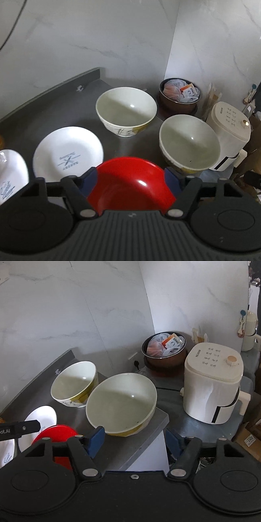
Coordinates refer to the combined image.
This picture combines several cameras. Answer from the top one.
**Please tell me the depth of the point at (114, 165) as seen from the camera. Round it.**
27 cm

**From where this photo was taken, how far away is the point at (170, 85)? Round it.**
77 cm

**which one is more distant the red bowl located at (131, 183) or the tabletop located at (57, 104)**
the tabletop

